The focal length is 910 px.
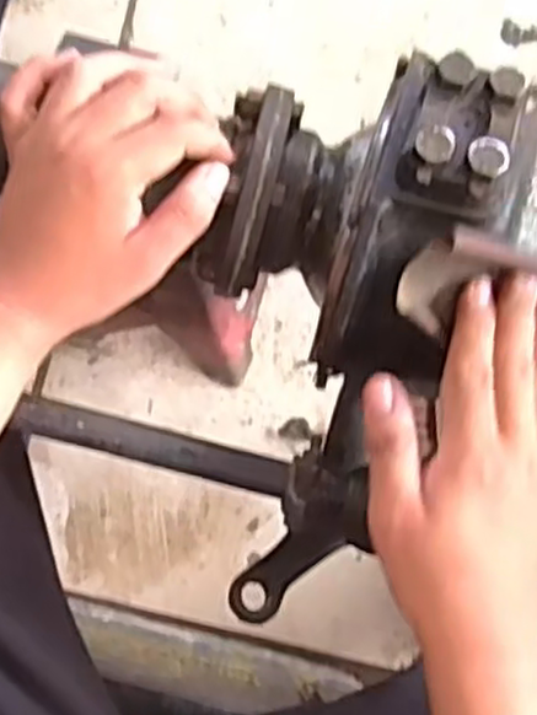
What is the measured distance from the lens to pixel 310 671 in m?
0.778

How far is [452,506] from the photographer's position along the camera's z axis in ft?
1.400

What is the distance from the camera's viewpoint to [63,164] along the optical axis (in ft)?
1.442

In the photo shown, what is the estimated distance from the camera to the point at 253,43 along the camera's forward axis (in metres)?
0.849

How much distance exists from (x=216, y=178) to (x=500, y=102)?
0.463 ft

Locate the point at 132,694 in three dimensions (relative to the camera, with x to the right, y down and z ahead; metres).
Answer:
(-0.088, 0.215, 0.579)

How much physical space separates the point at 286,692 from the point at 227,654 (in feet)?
0.302

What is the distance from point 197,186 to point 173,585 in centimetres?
45.5

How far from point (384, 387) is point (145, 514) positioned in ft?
1.363

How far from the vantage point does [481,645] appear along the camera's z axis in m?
0.424

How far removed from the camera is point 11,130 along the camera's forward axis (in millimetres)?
461

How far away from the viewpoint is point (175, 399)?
818mm

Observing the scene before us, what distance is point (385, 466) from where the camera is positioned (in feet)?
1.432

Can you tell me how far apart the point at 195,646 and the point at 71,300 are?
40.5 centimetres

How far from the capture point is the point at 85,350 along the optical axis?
81.2cm

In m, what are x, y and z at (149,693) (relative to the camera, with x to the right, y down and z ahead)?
(-0.077, 0.214, 0.582)

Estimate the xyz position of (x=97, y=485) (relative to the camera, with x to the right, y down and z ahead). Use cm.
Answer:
(-15.3, 11.4, 80.1)
